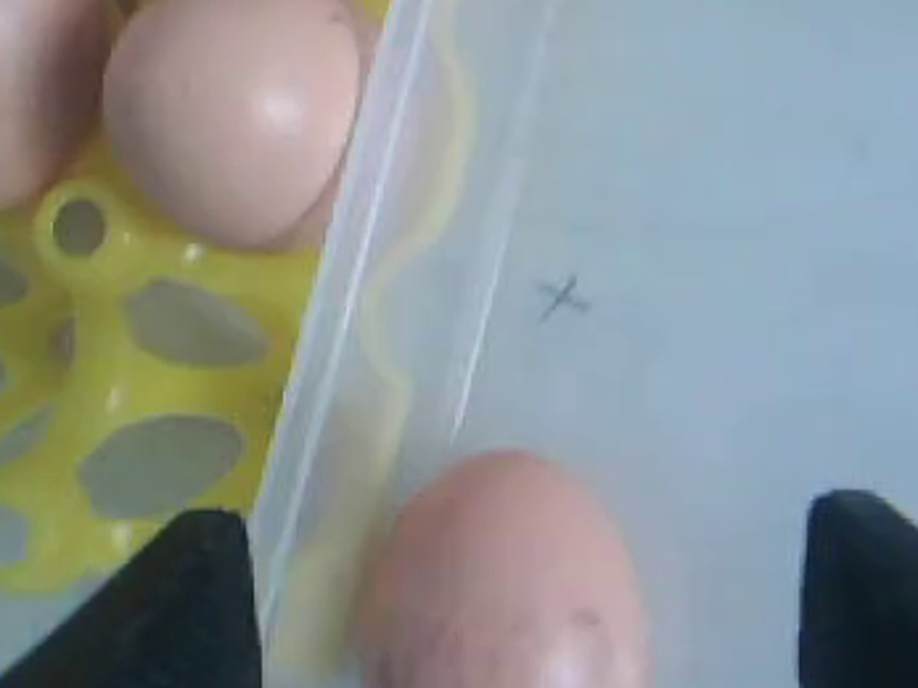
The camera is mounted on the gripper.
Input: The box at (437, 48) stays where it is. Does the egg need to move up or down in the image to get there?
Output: up
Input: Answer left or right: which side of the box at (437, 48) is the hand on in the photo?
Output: right
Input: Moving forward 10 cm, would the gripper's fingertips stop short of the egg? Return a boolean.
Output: false
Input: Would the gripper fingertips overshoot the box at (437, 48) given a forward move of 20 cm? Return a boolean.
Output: true
